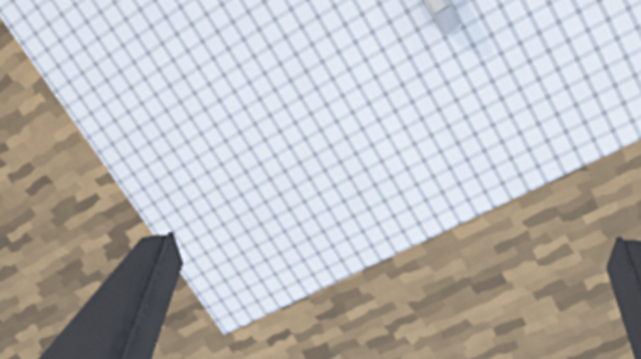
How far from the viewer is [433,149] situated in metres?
0.330

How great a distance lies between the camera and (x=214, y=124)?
0.356 meters

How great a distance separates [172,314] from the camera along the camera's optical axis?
1.372 m

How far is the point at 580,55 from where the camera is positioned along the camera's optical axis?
0.296m

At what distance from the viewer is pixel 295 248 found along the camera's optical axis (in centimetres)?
36.9

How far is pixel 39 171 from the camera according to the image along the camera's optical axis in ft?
4.364

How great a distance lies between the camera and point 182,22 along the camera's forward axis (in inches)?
13.41

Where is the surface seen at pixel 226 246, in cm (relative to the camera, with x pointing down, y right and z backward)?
(4.0, -5.5, -38.0)

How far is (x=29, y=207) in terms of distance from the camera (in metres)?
1.366

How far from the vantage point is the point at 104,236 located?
134.6 centimetres
